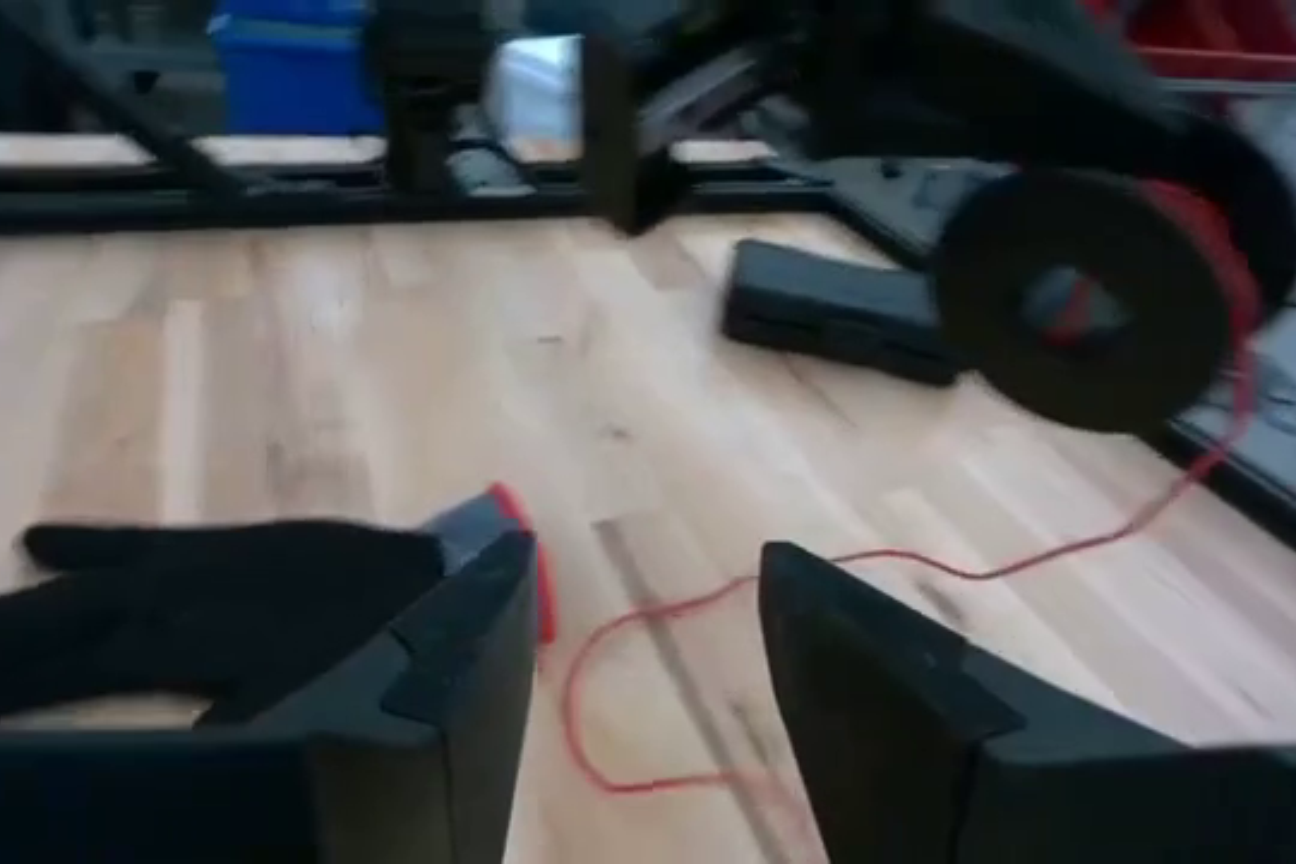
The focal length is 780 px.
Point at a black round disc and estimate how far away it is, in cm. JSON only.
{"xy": [1047, 219], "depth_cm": 16.4}
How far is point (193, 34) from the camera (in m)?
2.36
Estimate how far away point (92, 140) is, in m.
0.59
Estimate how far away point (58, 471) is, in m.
0.33
